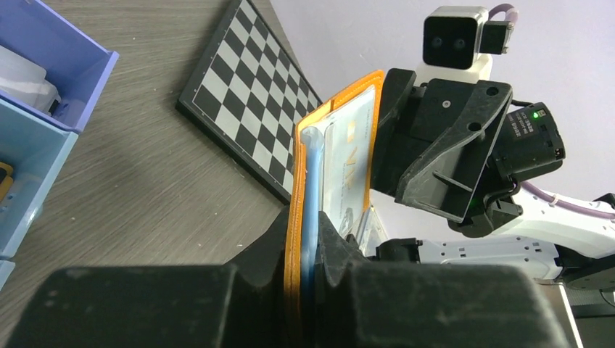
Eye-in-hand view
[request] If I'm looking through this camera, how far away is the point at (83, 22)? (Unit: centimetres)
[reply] 28.9 cm
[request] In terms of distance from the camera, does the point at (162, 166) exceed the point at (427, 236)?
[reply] nope
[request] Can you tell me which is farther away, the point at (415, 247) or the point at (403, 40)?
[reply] the point at (403, 40)
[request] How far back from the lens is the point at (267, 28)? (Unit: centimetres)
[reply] 58.0 cm
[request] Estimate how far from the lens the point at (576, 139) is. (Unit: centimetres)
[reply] 64.8 cm
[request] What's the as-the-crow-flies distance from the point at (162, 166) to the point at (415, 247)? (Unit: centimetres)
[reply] 40.8 cm
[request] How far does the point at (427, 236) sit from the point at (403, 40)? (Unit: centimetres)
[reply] 51.3 cm
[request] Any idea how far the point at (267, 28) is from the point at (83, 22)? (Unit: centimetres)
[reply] 34.6 cm
